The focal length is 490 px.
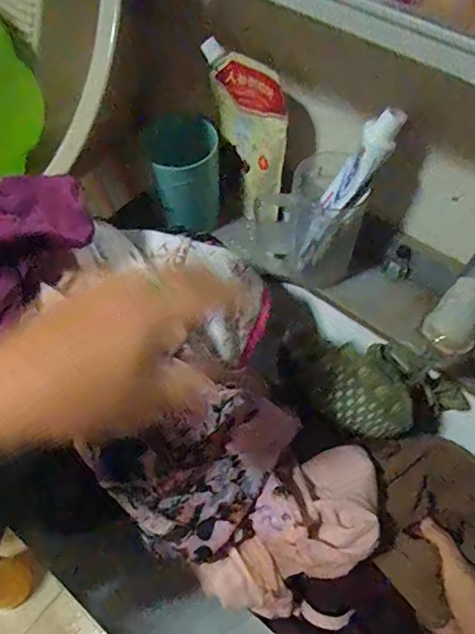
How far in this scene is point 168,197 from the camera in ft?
1.736

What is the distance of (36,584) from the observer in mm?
1132

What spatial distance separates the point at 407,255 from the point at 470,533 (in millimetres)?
284

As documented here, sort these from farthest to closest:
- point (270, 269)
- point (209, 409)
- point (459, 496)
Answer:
point (270, 269) → point (459, 496) → point (209, 409)

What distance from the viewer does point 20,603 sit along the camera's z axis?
1106 millimetres

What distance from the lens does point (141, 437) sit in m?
0.342

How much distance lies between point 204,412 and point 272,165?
0.299m

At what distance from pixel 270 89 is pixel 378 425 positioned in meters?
0.335

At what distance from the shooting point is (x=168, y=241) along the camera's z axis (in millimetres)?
419

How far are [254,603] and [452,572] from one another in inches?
6.52

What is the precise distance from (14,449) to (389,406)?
1.032 ft

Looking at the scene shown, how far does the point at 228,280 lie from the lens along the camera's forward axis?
428 millimetres

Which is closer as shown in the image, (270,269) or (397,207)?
(397,207)

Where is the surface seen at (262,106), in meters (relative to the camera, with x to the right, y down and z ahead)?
(0.025, -0.213, 0.494)

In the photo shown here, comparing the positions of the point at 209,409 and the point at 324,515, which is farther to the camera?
the point at 324,515

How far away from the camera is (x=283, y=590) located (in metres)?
0.395

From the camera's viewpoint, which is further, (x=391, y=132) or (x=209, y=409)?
(x=391, y=132)

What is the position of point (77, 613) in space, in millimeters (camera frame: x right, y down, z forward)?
(-368, 680, 1116)

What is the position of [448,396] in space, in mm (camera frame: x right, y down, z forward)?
(221, 83, 508)

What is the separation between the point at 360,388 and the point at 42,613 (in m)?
1.067

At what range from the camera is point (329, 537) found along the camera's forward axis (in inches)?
15.06

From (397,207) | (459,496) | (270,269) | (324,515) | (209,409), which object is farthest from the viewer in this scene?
(270,269)

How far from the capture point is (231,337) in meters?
0.441
